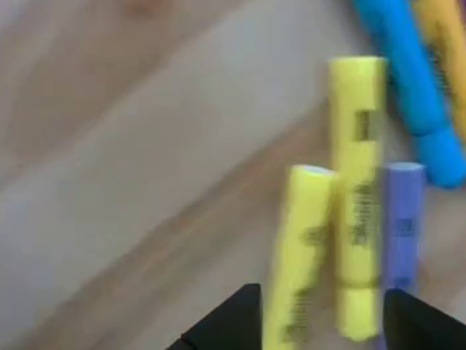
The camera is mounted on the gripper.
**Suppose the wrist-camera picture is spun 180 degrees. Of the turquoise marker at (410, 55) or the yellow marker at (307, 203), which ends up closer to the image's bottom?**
the turquoise marker

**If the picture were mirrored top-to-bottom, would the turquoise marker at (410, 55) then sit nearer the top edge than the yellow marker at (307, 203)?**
no

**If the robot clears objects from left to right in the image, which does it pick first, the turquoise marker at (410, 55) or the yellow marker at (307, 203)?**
the yellow marker

